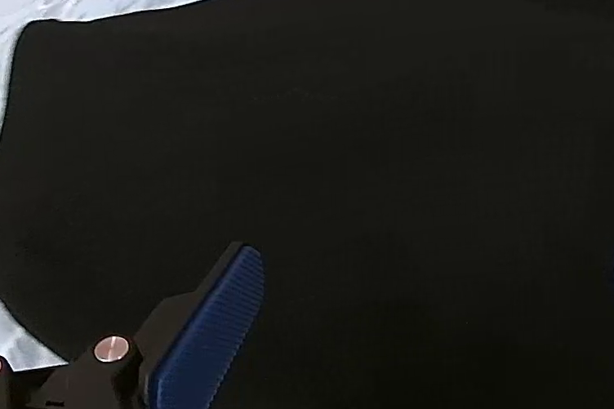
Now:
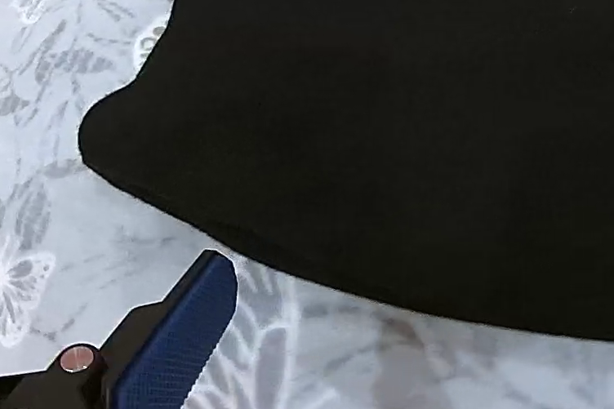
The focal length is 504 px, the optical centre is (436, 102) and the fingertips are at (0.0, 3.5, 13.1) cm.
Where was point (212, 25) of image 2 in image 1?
[36, 130]
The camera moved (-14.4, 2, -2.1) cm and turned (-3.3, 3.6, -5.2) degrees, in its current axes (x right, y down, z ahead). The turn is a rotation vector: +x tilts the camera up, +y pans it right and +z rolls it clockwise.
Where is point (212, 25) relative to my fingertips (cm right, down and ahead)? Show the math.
In image 1: (36, 130)
Lens distortion: too large to triangulate
Estimated depth ≈ 22.4 cm
Right of the camera ≈ -10.8 cm
Down from the camera ≈ -3.7 cm
From the fingertips = (right, down, depth) − fingertips = (-10.8, -3.7, 22.4) − (0.0, 3.5, 13.1) = (-10.8, -7.2, 9.3) cm
Would closing now pinch that exact spot? no
